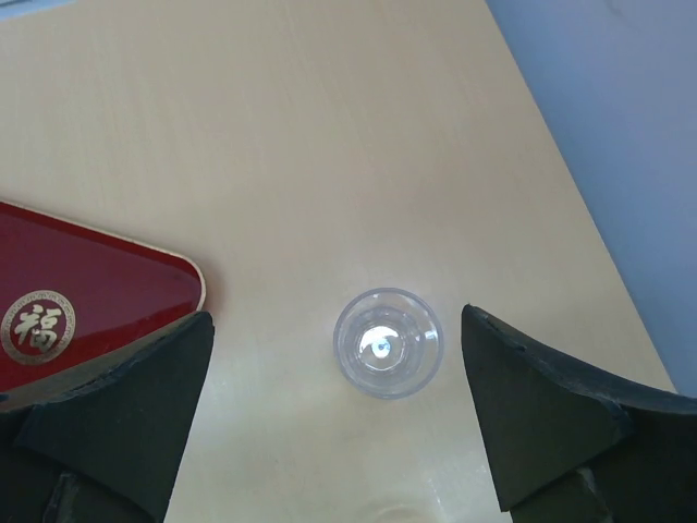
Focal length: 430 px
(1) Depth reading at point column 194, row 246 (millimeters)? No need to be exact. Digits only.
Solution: 338
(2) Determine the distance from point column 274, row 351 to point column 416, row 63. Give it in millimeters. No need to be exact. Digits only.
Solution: 278
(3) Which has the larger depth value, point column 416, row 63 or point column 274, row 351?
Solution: point column 416, row 63
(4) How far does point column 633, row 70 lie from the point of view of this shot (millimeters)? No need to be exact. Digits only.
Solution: 297
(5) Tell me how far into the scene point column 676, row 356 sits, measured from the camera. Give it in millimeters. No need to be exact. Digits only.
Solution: 335
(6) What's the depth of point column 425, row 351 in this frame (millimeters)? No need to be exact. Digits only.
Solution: 318
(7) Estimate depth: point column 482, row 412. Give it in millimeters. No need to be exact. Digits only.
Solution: 125
